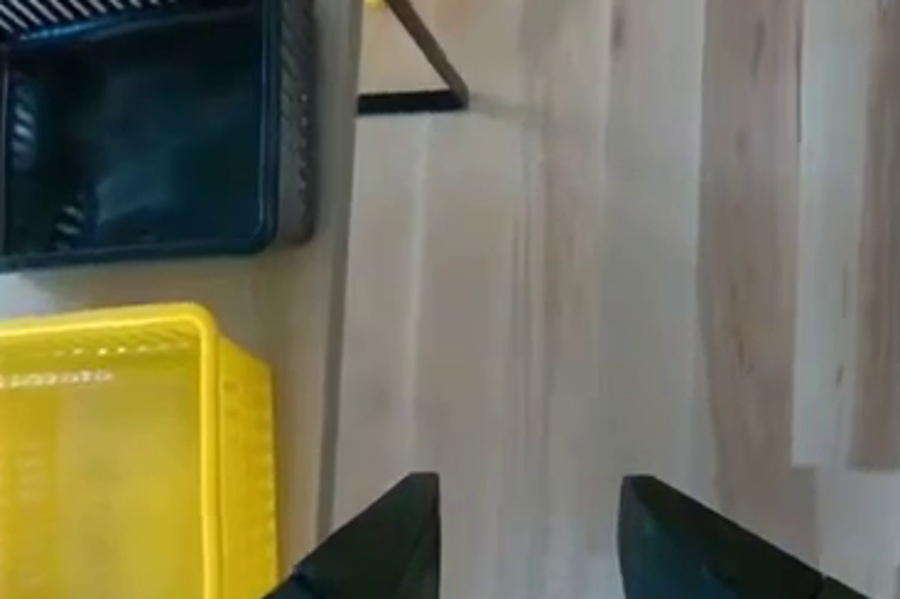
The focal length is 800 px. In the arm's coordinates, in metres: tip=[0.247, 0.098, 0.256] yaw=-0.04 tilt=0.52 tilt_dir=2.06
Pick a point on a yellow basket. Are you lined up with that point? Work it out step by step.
Yellow basket: at (28, 462)
Going straight down, the gripper lands at: (659, 466)
Offset right in the picture ~ -0.218 m
Offset up in the picture ~ 0.003 m
Picture right, in the arm's axes = (cos(yaw), sin(yaw)) = (cos(-0.04), sin(-0.04)) = (0.999, -0.040)
Picture up, in the arm's axes = (-sin(yaw), cos(yaw)) = (0.040, 0.999)
Move = offset right * picture right + offset up * picture up = -0.218 * (0.999, -0.040) + 0.003 * (0.040, 0.999) = (-0.218, 0.012) m
New position = tip + move = (0.247, 0.098) + (-0.218, 0.012) = (0.029, 0.110) m
Length of the move = sqrt((-0.218)**2 + 0.012**2) = 0.218 m
Lined up (within 0.02 m)? 0.218 >= 0.02, so no
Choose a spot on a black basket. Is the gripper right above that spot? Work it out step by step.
Black basket: at (77, 74)
Going straight down, the gripper lands at: (659, 466)
Offset right in the picture ~ -0.203 m
Offset up in the picture ~ 0.150 m
Picture right, in the arm's axes = (cos(yaw), sin(yaw)) = (cos(-0.04), sin(-0.04)) = (0.999, -0.040)
Picture up, in the arm's axes = (-sin(yaw), cos(yaw)) = (0.040, 0.999)
Move = offset right * picture right + offset up * picture up = -0.203 * (0.999, -0.040) + 0.150 * (0.040, 0.999) = (-0.197, 0.158) m
New position = tip + move = (0.247, 0.098) + (-0.197, 0.158) = (0.050, 0.256) m
Length of the move = sqrt((-0.197)**2 + 0.158**2) = 0.253 m
Lined up (within 0.02 m)? 0.253 >= 0.02, so no
